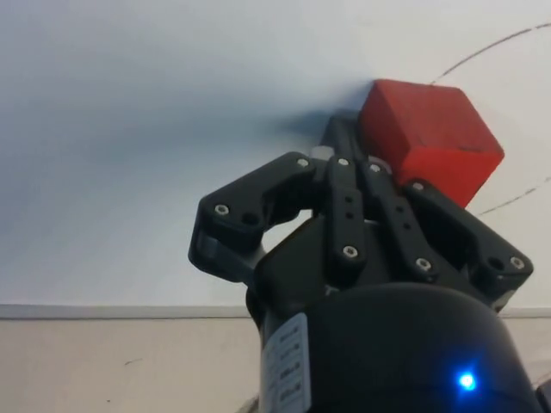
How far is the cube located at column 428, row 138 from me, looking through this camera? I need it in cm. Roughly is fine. ~21 cm.
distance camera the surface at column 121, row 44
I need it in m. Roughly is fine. ~0.23 m.
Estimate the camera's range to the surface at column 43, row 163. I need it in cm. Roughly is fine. ~27 cm.
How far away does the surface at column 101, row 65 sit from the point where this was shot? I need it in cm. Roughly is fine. ~23 cm.
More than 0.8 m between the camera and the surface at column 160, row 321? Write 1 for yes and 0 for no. 0
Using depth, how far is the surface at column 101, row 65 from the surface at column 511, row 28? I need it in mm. ~182 mm.
